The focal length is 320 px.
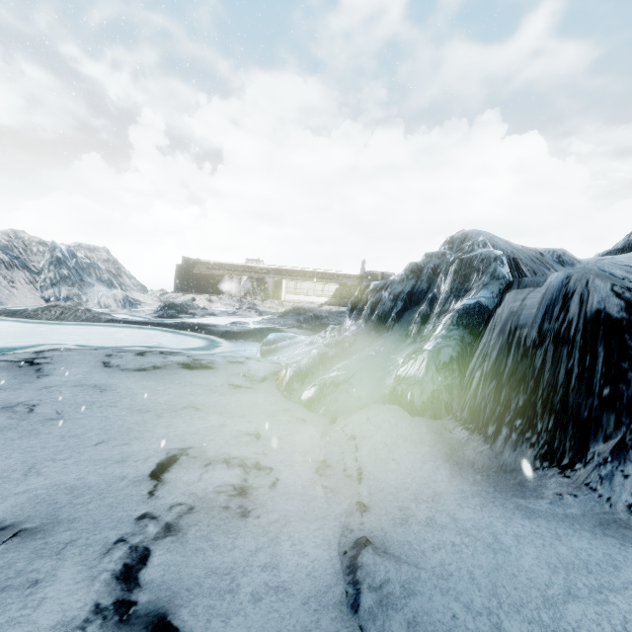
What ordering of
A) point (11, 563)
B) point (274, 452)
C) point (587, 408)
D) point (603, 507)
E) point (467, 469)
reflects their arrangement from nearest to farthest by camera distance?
point (11, 563)
point (603, 507)
point (587, 408)
point (467, 469)
point (274, 452)

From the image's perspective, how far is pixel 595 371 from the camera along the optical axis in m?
3.55

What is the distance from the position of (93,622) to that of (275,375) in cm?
720

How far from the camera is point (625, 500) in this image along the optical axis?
2.97m

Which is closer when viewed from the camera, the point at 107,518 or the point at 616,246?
the point at 107,518

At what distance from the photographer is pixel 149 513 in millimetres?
3398

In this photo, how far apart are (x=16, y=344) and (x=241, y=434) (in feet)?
42.4

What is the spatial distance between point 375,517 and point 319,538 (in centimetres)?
70

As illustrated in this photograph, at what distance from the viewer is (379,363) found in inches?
281

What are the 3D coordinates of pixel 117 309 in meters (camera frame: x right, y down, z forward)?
(-14.83, -0.48, 23.55)

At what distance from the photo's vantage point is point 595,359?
3572 mm

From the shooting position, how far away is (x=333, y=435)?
5699 millimetres

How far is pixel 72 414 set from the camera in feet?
19.4

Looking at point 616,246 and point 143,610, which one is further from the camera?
point 616,246

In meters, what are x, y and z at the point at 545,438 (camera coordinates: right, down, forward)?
(2.79, 1.49, 3.84)

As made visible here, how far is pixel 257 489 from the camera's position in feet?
13.3

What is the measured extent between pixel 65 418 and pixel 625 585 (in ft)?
25.0

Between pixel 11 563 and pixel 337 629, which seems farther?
pixel 11 563

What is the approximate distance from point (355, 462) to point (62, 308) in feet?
66.8

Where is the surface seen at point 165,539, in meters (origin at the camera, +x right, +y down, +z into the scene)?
(-1.46, 2.17, 3.07)

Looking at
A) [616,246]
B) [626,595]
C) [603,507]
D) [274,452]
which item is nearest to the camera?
[626,595]

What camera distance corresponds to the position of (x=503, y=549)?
9.39 ft

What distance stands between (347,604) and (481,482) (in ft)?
7.50
